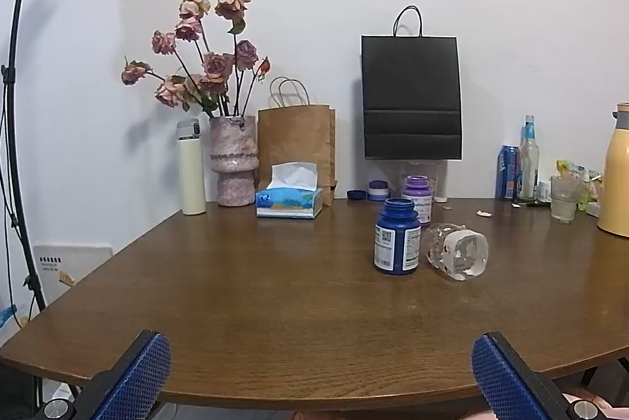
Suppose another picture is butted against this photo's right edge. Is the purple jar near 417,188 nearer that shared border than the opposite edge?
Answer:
yes
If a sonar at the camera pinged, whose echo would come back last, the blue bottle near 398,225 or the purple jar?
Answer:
the purple jar
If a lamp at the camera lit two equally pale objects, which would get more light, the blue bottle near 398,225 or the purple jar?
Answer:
the blue bottle
